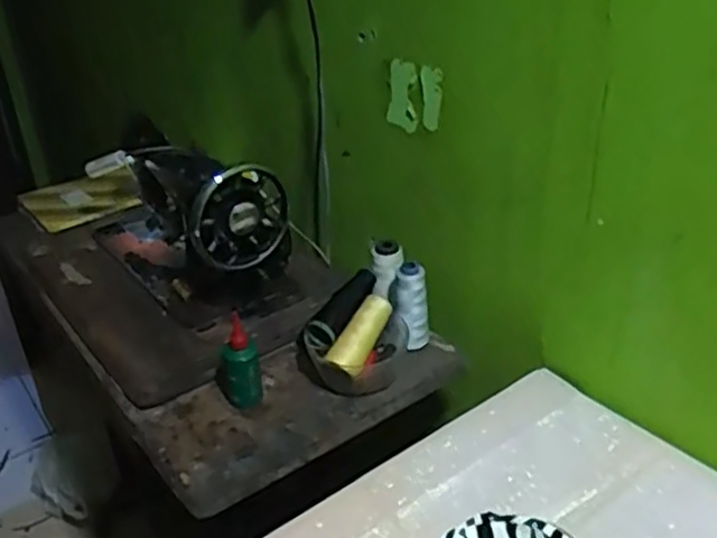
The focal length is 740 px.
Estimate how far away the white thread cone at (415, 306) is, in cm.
90.6
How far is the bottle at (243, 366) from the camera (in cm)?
86.6
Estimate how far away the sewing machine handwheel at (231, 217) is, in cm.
94.2
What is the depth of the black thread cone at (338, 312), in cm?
90.8
